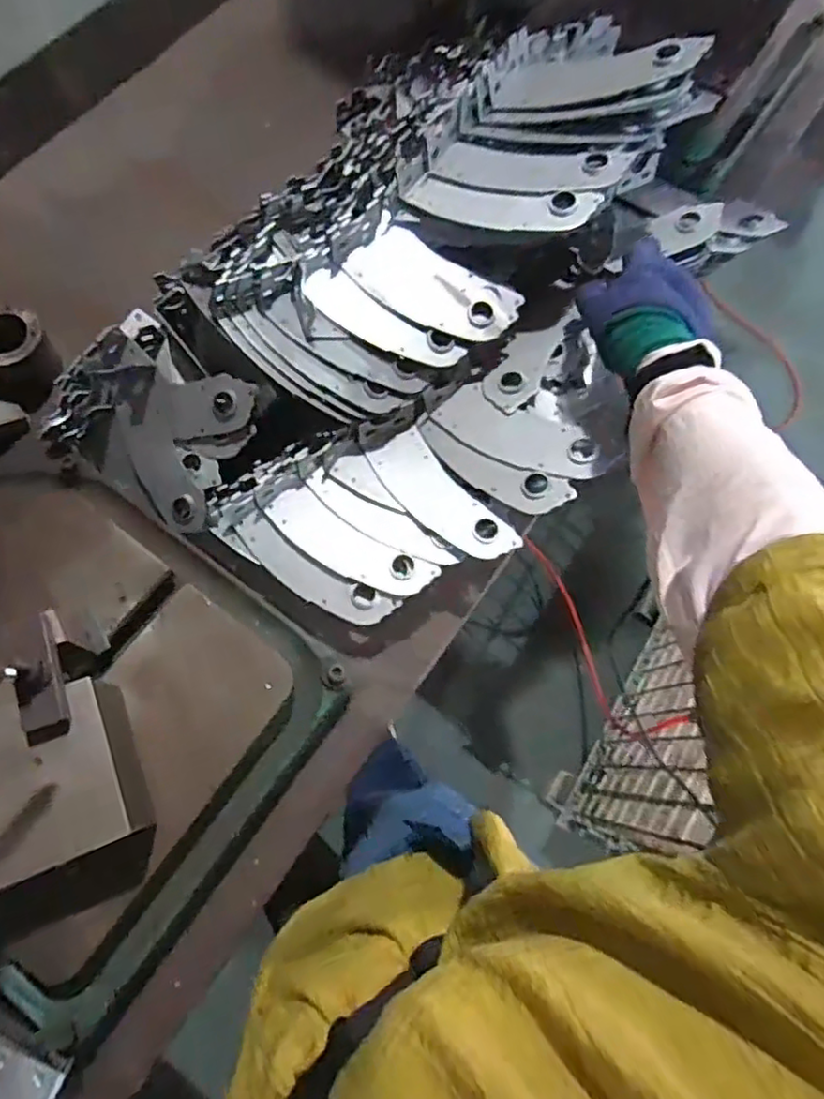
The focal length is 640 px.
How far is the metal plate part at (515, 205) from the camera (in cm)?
60.8
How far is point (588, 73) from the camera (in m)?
0.60
